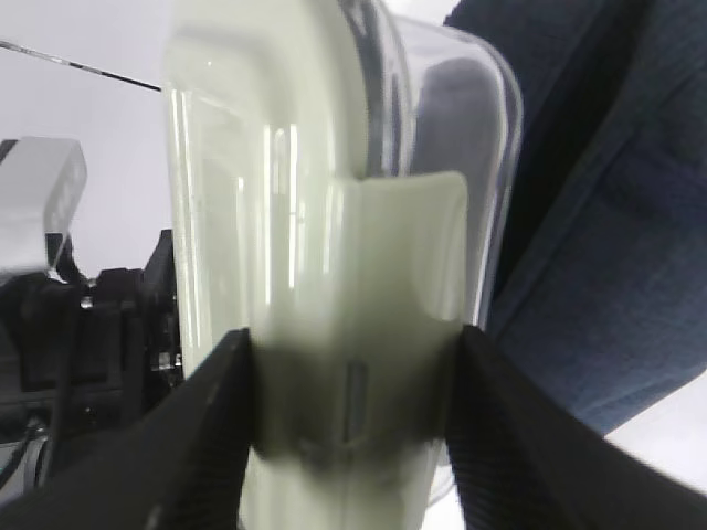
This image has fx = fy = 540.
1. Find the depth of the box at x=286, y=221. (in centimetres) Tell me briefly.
10.2 centimetres.
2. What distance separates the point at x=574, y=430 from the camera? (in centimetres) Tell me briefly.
About 7.7 centimetres.
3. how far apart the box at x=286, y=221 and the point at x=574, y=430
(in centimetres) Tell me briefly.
The distance is about 5.9 centimetres.
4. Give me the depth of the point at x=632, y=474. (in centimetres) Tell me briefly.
It's 6.7 centimetres away.
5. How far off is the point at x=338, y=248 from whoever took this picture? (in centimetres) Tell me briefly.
Estimated at 9.6 centimetres.
